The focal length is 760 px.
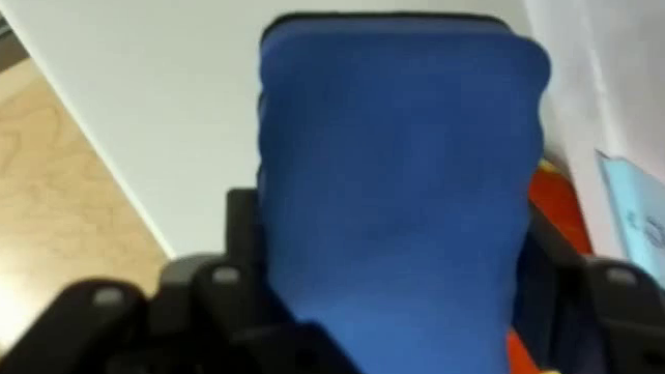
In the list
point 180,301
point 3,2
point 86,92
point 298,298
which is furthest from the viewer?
point 86,92

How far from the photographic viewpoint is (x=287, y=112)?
0.14 m

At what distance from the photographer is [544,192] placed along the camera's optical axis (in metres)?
0.31

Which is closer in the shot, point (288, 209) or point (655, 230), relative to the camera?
point (288, 209)

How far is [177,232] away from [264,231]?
0.15 m

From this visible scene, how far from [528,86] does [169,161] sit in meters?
0.16

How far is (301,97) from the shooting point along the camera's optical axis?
5.34 inches

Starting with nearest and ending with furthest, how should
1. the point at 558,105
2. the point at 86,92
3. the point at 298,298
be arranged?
the point at 298,298 → the point at 86,92 → the point at 558,105

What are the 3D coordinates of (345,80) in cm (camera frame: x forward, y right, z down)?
(13.5, 0.2, -1.9)

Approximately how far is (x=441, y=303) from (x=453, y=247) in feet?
0.04

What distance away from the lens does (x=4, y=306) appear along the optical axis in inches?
18.10

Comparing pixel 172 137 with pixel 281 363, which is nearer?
pixel 281 363

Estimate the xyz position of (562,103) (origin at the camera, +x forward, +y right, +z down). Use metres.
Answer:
(0.279, 0.080, -0.030)

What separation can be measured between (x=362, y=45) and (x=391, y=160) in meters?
0.02

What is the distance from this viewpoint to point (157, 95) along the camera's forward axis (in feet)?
0.84

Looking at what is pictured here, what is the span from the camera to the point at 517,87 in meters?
0.14

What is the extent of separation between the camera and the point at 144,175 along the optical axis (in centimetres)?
26.8

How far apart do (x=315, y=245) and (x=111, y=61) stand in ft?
0.45

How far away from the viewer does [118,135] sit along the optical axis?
258 mm

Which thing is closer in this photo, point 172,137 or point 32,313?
point 172,137

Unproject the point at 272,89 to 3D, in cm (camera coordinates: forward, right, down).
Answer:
(13.7, -1.1, -1.8)

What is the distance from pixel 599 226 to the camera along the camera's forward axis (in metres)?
0.30

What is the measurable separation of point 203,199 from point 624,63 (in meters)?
0.15
